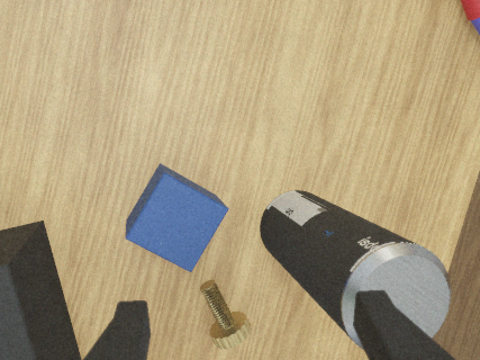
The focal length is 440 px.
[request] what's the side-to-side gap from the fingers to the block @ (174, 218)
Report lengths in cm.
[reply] 3.2 centimeters to the left
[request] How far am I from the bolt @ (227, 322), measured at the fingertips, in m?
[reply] Around 0.182 meters
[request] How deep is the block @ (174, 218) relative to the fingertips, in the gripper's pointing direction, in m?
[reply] Around 0.125 meters
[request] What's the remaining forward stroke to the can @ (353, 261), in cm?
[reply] Around 5.8 centimeters
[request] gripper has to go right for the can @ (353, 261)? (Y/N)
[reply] Y
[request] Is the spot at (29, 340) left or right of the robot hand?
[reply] Left
